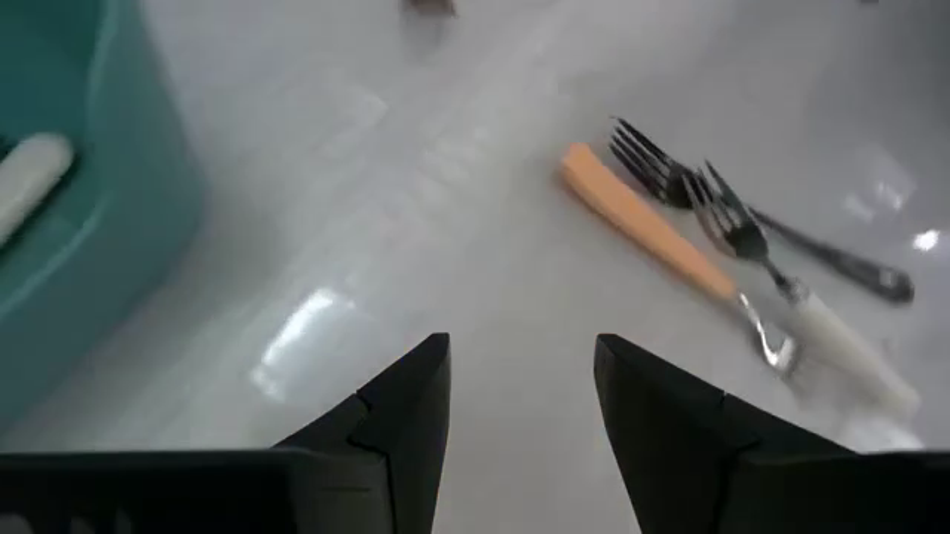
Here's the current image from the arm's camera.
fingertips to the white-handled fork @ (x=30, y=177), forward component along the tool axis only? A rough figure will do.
about 9 cm

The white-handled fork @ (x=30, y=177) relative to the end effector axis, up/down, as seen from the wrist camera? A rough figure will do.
up 3 cm

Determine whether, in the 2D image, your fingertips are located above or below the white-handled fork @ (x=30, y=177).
below

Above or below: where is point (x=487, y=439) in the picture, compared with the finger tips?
below

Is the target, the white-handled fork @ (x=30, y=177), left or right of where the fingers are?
left

